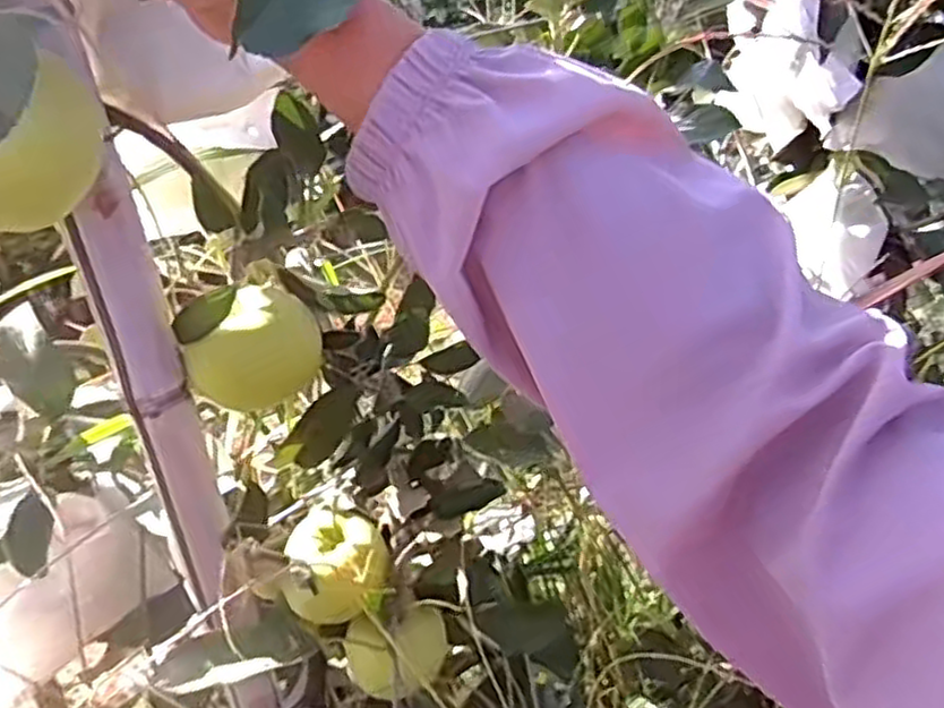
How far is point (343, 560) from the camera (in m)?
0.429
